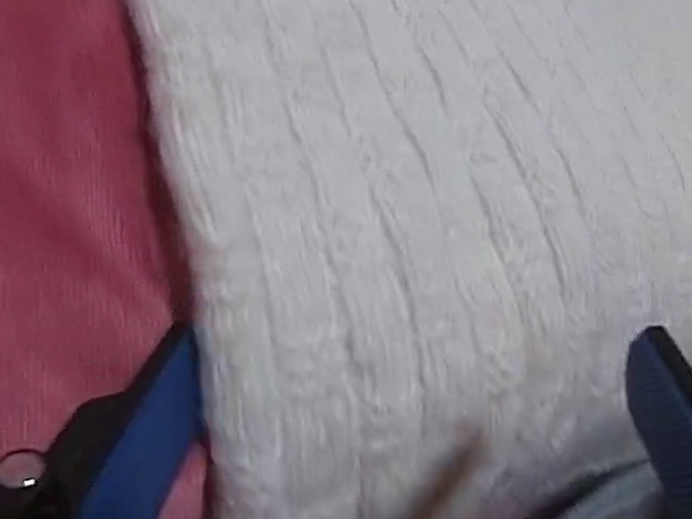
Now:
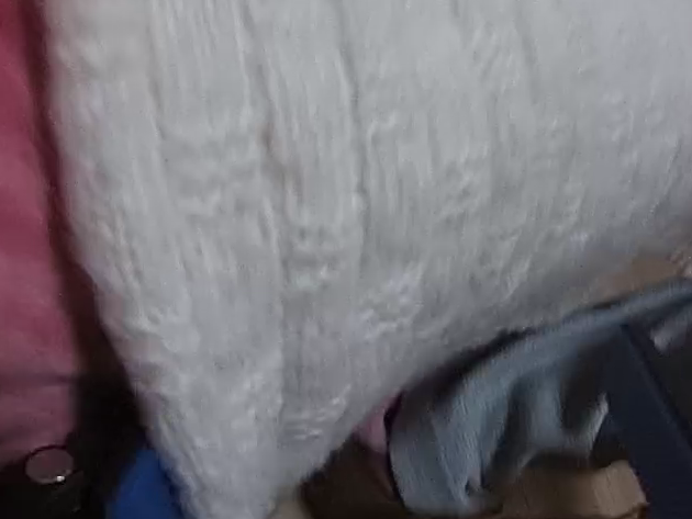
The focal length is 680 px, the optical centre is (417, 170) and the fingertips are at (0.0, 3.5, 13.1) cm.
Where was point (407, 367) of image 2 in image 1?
[465, 506]
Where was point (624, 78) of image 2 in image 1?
[649, 261]
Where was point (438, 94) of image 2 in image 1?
[477, 304]
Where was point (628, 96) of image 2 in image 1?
[654, 275]
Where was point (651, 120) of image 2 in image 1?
[682, 290]
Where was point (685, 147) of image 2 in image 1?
out of view
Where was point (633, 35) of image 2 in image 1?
[657, 221]
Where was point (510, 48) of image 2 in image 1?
[539, 258]
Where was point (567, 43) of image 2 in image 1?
[592, 243]
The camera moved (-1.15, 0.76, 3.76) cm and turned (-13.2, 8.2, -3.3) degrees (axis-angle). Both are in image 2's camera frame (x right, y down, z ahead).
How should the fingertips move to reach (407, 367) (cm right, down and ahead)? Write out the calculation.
Same point in image 1: (465, 506)
Lens distortion: too large to triangulate
Depth by eye ≈ 12.8 cm
Right of the camera = (x - centre x) * depth / focal length = (407 - 417) * 12.8 / 680 = -0.2 cm
Down from the camera = (y - centre y) * depth / focal length = (367 - 170) * 12.8 / 680 = 3.7 cm
From the fingertips = (right, down, depth) - fingertips = (-0.2, 3.7, 12.8) - (0.0, 3.5, 13.1) = (-0.2, 0.2, -0.3) cm
Between the fingers? yes
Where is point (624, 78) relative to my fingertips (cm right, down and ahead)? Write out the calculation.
Same point in image 1: (649, 261)
Lens distortion: small
Without the rotation = (649, 261) rotated by (13.2, -8.2, 3.3) degrees = (543, 113)
Shift in x = 543 - 624 = -81 px
Pixels from centre = 543 - 417 = 126 px
Depth = (focal length * move right - pixels from centre * move ahead) / shift = (680 * (-1.15) - 126 * 3.76) / (-81) = (-782 - 473.76) / (-81) = -1255.76 / (-81) = 15.5 cm
Right of the camera ≈ 4.9 cm
Down from the camera ≈ -2.2 cm
From the fingertips = (right, down, depth) - fingertips = (4.9, -2.2, 15.5) - (0.0, 3.5, 13.1) = (4.9, -5.7, 2.4) cm
Between the fingers? no
